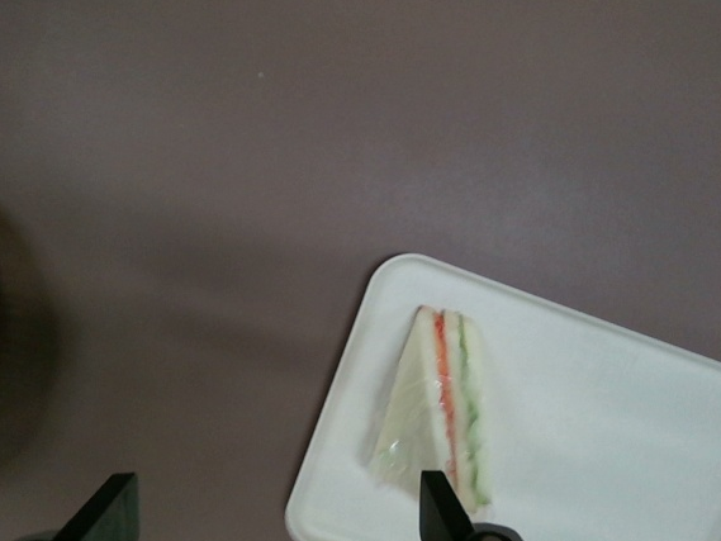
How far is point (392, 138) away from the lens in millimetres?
384

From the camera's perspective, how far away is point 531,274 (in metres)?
0.398

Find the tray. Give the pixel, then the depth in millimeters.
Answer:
[598,441], 412 millimeters

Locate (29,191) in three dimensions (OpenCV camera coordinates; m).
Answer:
(-0.257, -0.061, 0.375)

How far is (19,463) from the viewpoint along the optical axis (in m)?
0.395

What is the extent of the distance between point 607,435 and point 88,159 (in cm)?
47.6

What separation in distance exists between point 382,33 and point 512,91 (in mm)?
110

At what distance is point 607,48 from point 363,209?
22.4 centimetres

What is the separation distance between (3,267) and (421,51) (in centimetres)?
36.8

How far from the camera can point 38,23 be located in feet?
1.199

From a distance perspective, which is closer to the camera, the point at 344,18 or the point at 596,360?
the point at 344,18

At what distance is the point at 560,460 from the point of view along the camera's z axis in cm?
41.3

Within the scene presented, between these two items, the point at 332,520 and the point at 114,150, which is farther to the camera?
the point at 332,520

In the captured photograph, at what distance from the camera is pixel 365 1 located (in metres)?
0.374

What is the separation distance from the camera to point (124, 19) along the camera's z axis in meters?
0.368

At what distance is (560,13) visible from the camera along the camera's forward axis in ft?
1.248

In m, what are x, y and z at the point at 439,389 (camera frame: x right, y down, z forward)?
(0.064, 0.098, 0.402)
